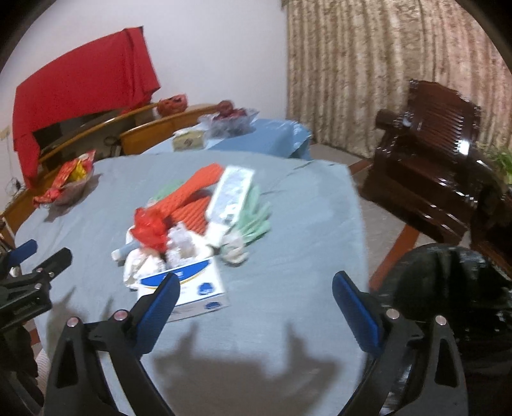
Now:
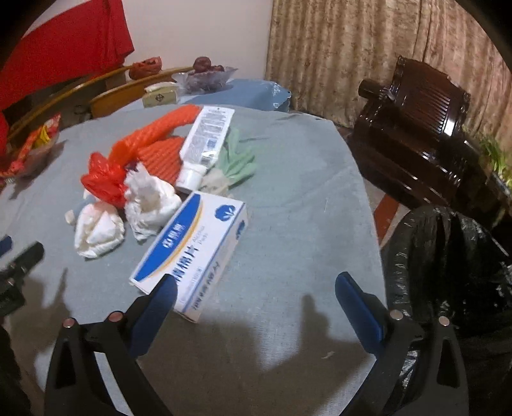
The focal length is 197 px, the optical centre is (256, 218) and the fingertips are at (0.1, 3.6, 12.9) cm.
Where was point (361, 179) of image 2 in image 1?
[362, 226]
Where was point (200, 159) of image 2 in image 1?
[223, 220]
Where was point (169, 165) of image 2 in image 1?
[199, 223]
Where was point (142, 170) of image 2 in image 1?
[182, 228]
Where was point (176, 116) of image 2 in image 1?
[202, 178]
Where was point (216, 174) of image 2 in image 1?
[236, 234]
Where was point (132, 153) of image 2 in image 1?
[168, 216]
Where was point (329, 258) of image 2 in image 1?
[324, 298]
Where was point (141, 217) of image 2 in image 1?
[180, 261]
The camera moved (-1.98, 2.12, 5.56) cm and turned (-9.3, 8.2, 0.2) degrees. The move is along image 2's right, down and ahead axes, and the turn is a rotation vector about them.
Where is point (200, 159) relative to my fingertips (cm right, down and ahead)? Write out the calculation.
Match in image 1: (223, 220)
Lens distortion: too large to triangulate
Estimated depth ≈ 21.4 cm
Right of the camera ≈ -6.4 cm
Down from the camera ≈ -6.7 cm
Offset = (right, down, depth) - fingertips = (-6.4, -6.7, 21.4) - (0.1, 3.6, 12.9) = (-6.5, -10.3, 8.5) cm
Would the fingertips close on that exact spot? no
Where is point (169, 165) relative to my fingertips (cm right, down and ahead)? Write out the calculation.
Match in image 1: (199, 223)
Lens distortion: too large to triangulate
Estimated depth ≈ 19.9 cm
Right of the camera ≈ -9.6 cm
Down from the camera ≈ -5.8 cm
Offset = (right, down, depth) - fingertips = (-9.6, -5.8, 19.9) - (0.1, 3.6, 12.9) = (-9.7, -9.4, 7.0) cm
Would the fingertips close on that exact spot? no
